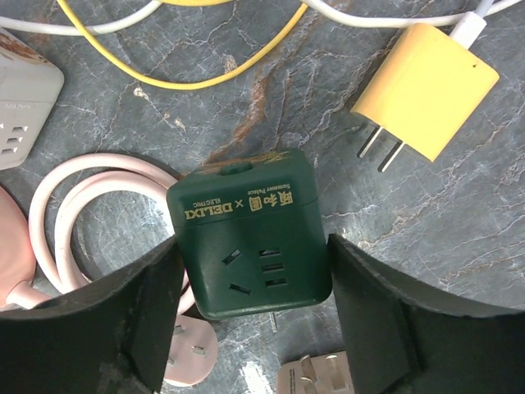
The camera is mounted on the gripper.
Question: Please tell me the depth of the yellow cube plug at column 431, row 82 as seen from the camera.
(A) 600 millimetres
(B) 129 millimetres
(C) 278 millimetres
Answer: B

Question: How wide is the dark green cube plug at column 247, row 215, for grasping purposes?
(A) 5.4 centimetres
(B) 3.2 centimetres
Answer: A

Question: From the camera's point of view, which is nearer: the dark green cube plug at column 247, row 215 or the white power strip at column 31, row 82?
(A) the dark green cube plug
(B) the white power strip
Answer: A

